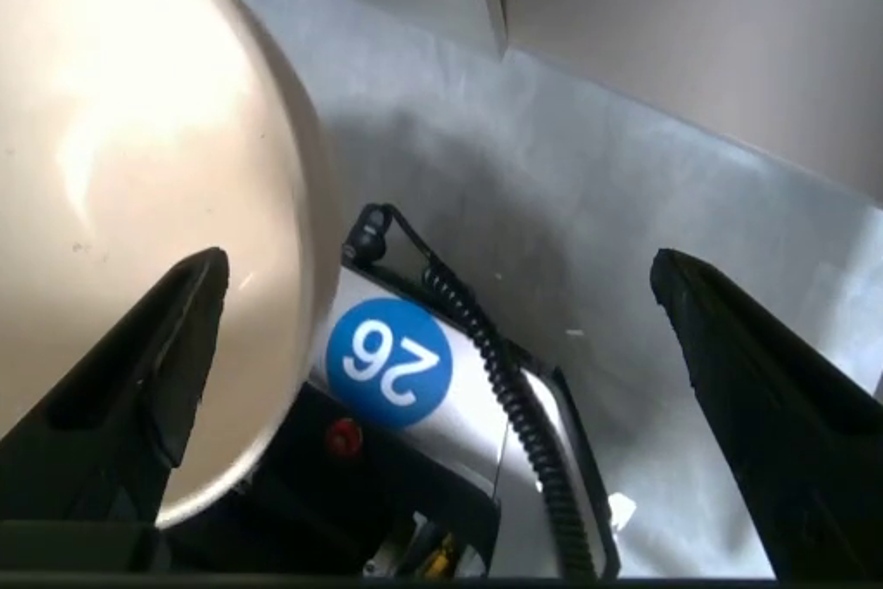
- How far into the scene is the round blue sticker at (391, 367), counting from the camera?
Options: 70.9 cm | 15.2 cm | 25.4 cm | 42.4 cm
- 42.4 cm
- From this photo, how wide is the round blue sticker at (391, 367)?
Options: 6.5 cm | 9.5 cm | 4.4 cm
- 9.5 cm
